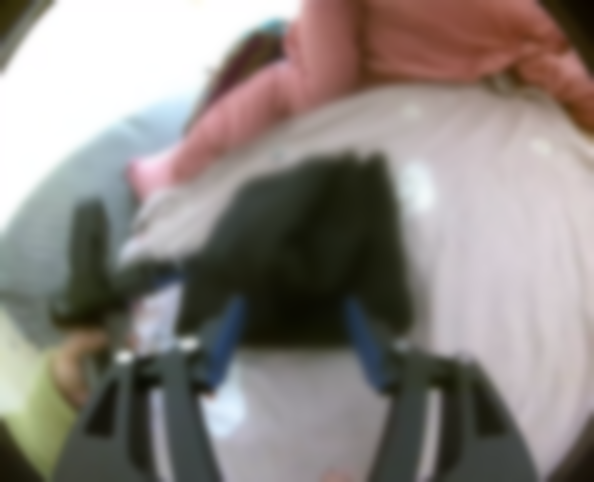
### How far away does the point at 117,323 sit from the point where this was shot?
Roughly 150 millimetres.

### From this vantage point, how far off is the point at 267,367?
Roughly 156 millimetres.

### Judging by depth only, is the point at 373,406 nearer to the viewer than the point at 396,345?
No.

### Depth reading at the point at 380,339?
Roughly 79 millimetres.

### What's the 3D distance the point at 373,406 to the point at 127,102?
Roughly 1609 millimetres.

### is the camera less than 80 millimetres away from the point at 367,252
No.

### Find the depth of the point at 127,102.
Roughly 876 millimetres.

